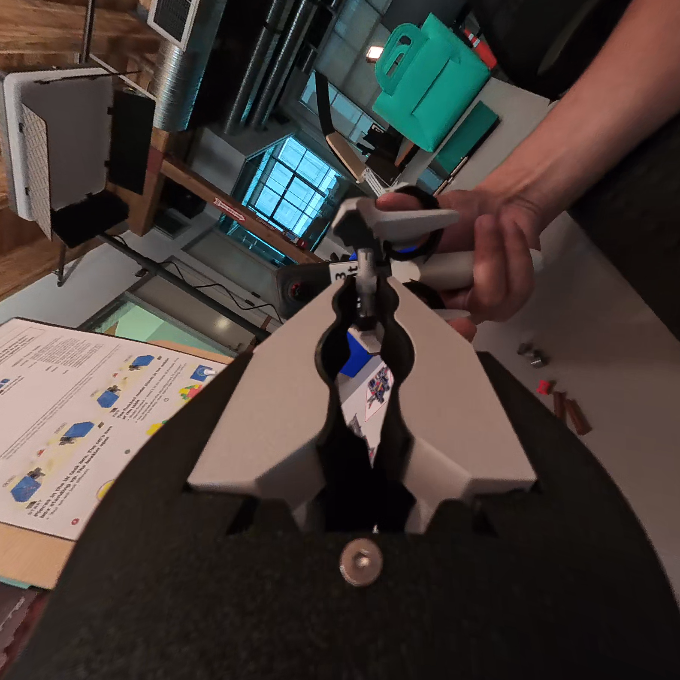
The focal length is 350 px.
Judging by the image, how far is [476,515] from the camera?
0.199ft

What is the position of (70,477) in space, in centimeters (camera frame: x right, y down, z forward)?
(-32.4, 16.5, 46.2)

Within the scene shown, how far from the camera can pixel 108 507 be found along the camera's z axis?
6.5 centimetres

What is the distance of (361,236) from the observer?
150 millimetres

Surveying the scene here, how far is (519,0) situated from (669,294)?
1.220 meters

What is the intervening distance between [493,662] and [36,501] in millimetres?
558

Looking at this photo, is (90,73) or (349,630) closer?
(349,630)

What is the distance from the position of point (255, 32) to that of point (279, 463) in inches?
237.46

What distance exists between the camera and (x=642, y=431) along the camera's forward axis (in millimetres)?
162

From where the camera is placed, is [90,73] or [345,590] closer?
[345,590]

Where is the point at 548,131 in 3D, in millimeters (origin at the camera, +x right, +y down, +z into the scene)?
(155, -154, 233)

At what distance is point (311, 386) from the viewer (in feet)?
0.283

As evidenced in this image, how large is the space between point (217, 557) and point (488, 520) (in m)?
0.044

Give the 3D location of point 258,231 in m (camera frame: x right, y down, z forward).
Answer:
(-1.059, -1.474, 4.669)

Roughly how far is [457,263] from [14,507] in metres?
0.544

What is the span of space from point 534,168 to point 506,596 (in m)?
0.276

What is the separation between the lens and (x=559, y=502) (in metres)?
0.060

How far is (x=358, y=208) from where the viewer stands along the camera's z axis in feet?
0.440

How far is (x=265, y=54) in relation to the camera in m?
4.696

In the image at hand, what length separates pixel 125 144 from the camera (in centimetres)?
78.8
